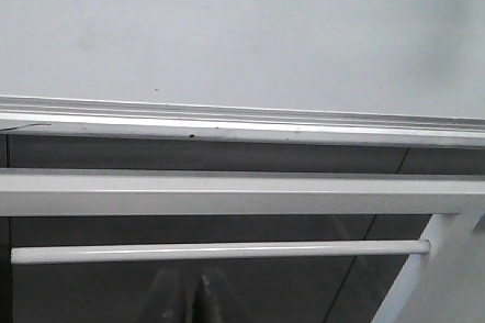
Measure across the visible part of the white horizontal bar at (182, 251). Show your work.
Real size ~ 28.9 cm
Opposite edges: (12, 256), (429, 245)
Size in the image = sqrt((429 - 12)**2 + (256 - 245)**2) = 417 px
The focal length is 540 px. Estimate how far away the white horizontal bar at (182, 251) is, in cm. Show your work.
Depth = focal length * real size / size in the image = 540 * 28.9 / 417 = 37.4 cm
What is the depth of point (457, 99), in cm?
31.5
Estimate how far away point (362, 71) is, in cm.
29.0
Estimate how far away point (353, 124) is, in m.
0.31
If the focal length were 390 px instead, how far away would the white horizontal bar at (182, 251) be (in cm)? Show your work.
Depth = focal length * real size / size in the image = 390 * 28.9 / 417 = 27.0 cm
